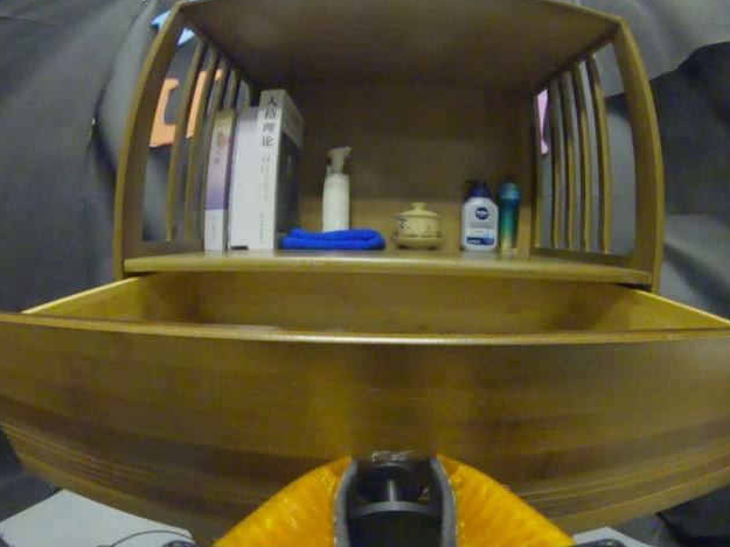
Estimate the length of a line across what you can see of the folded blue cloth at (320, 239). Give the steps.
Actual size: about 13.4 cm
Opposite edges: (285, 239), (382, 239)
Size in the image = 382 - 285 = 97 px
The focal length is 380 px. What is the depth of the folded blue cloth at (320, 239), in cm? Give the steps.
Depth = focal length * actual size / size in the image = 380 * 13.4 / 97 = 52.5 cm
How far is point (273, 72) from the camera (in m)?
0.50
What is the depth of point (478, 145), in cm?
61.3
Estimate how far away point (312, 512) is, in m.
0.10
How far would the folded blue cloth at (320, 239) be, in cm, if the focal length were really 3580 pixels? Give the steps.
Depth = focal length * actual size / size in the image = 3580 * 13.4 / 97 = 494.6 cm
